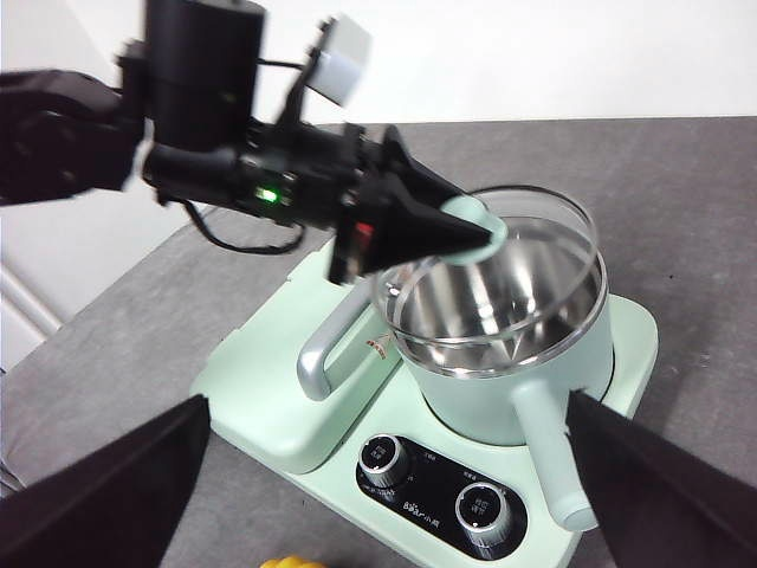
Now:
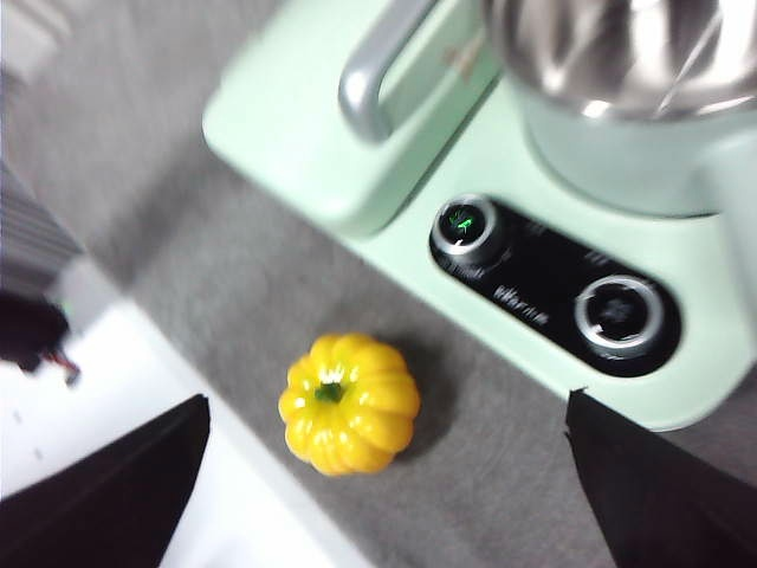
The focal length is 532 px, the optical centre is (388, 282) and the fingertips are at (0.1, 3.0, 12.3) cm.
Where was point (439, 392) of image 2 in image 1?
out of view
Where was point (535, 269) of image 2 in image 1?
[429, 484]
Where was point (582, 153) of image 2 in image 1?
[452, 400]
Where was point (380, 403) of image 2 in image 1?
out of view
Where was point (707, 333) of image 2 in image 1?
[540, 519]
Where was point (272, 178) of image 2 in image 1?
[242, 425]
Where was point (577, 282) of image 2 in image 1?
[456, 488]
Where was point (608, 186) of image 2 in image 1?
[470, 423]
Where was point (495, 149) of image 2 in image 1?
[401, 404]
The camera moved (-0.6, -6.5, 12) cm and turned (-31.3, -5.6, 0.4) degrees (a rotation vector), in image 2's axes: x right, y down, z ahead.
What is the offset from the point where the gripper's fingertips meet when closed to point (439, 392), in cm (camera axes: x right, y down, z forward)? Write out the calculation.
Match in image 1: out of view, so can't triangulate
Depth by eye ≈ 32.9 cm
Right of the camera = (x − centre x) × depth ÷ focal length = (439 − 388) × 32.9 ÷ 532 = 3.2 cm
Down from the camera = (y − centre y) × depth ÷ focal length = (392 − 282) × 32.9 ÷ 532 = 6.8 cm
Offset = (right, down, depth) − fingertips = (3.2, 6.8, 32.9) − (0.1, 3.0, 12.3) = (3.1, 3.8, 20.6) cm
Between the fingers? no
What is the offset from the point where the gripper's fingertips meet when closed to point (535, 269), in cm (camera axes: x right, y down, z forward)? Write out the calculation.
Match in image 1: (429, 484)
Lens distortion: small
Corrected for the turn = (429, 484) rotated by (31.3, 5.6, -0.4) degrees = (480, 183)
Disparity in y = 183 − 269 = -86 px
Pixels from centre = 183 − 282 = -99 px
Depth = (focal length × move down − pixels from centre × move ahead) ÷ disparity = (532 × (-6.5) − (-99) × 12) ÷ (-86) = (-3458 − (-1188)) ÷ (-86) = -2270 ÷ (-86) = 26.4 cm
Right of the camera = (x − centre x) × depth ÷ focal length = (535 − 388) × 26.4 ÷ 532 = 7.3 cm
Down from the camera = (y − centre y) × depth ÷ focal length = (269 − 282) × 26.4 ÷ 532 = -0.6 cm
Offset = (right, down, depth) − fingertips = (7.3, -0.6, 26.4) − (0.1, 3.0, 12.3) = (7.2, -3.6, 14.1) cm
Between the fingers? no
